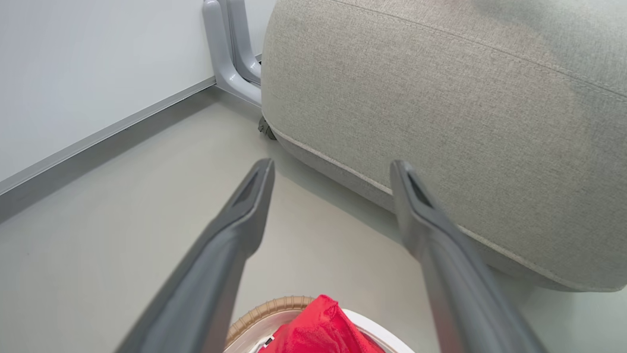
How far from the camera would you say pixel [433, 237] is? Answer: 7.7 cm.
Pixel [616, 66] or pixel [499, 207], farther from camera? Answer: Pixel [499, 207].
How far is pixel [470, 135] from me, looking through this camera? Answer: 29.0 cm.
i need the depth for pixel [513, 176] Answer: 28.8 cm.
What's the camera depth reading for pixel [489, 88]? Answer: 26.5 cm.
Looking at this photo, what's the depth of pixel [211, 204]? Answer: 50.4 cm.
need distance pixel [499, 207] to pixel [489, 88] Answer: 13.5 cm.
